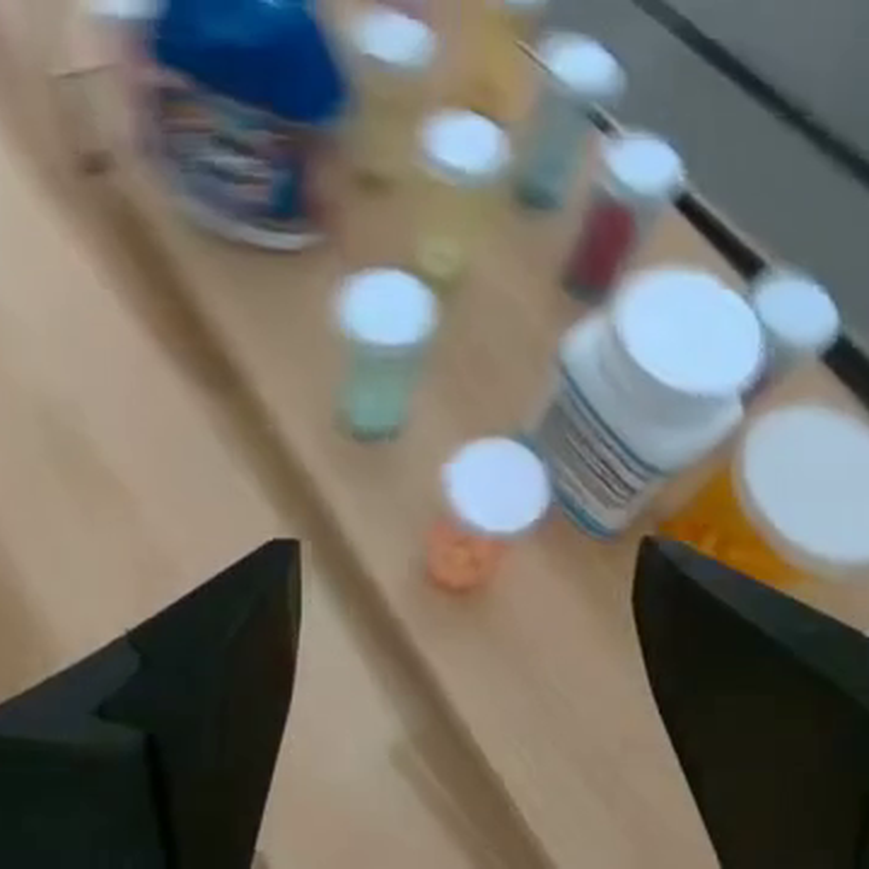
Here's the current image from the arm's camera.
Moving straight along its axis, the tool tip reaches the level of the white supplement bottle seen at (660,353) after 9cm.
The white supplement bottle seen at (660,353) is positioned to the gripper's right.
